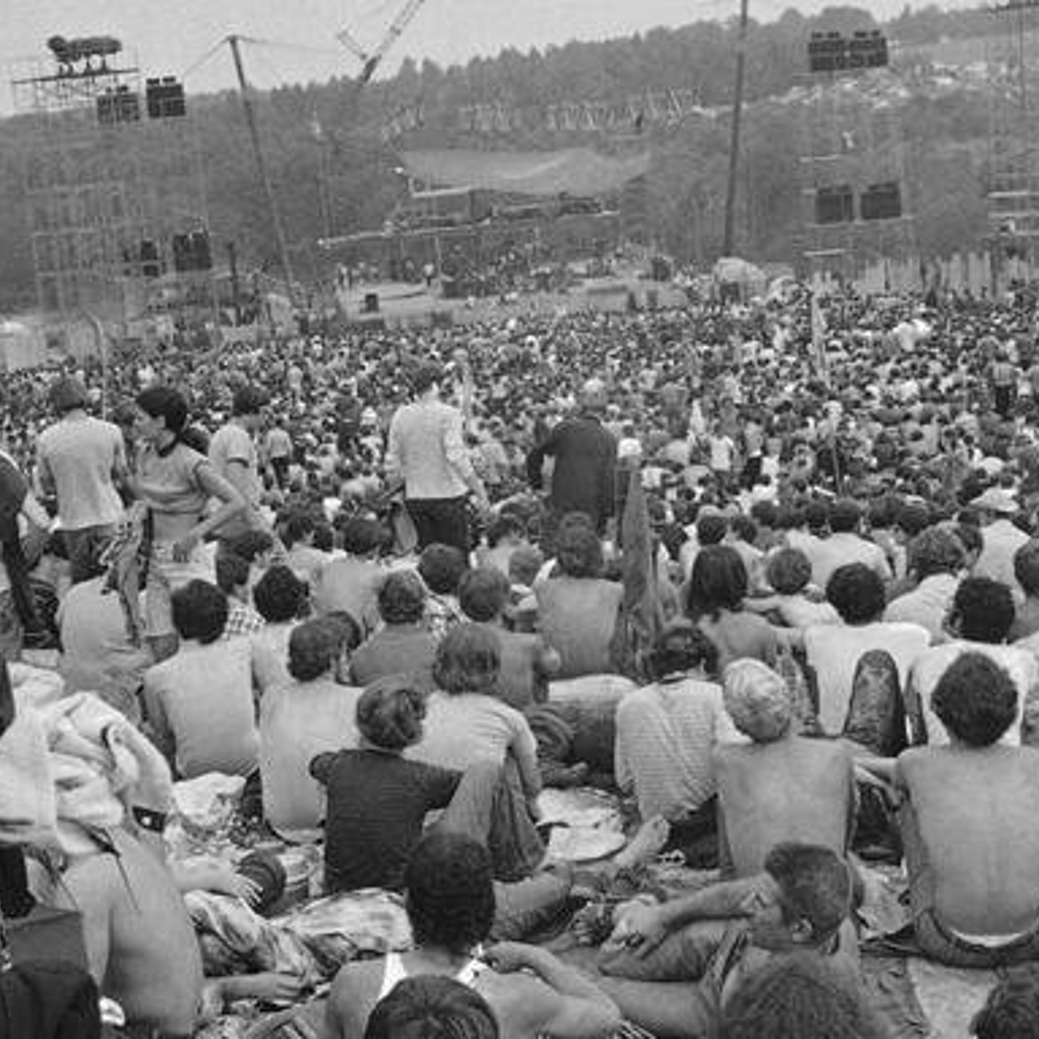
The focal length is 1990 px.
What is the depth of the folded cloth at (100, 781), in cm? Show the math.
Endpoints: (85, 692), (113, 850)
Actual span ≈ 33.9 cm
Span in the image = √((113 − 85)² + (850 − 692)²) = 160 px
Depth = focal length × actual span / span in the image = 1990 × 33.9 / 160 = 421.6 cm
